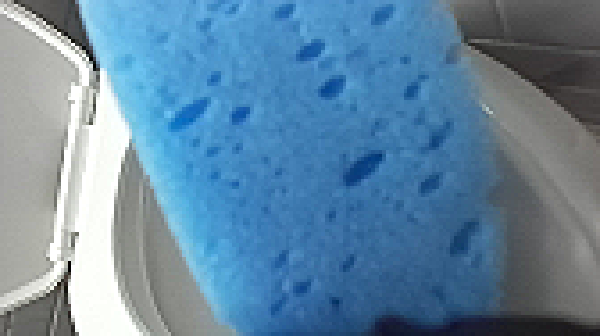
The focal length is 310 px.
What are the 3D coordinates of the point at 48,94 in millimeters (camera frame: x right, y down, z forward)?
(-280, -88, 357)

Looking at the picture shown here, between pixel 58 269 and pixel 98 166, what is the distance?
0.133 meters

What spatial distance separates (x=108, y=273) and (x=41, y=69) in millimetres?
245

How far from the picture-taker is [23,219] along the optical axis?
1.165 ft

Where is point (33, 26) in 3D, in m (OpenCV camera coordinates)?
(-0.285, -0.160, 0.343)

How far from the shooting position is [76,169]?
0.362m

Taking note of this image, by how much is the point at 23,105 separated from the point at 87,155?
84 mm

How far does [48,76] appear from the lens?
35.5 centimetres

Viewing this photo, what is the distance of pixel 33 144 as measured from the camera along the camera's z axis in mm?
354

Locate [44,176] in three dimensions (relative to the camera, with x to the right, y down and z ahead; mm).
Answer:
(-289, 7, 363)

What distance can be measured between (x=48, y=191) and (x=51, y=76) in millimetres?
133

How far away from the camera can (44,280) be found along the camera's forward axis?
0.363 metres

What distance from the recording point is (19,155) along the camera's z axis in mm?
348

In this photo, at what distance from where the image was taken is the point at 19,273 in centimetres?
35.5

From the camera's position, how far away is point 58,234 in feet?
1.188

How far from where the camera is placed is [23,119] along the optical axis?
34.7 centimetres
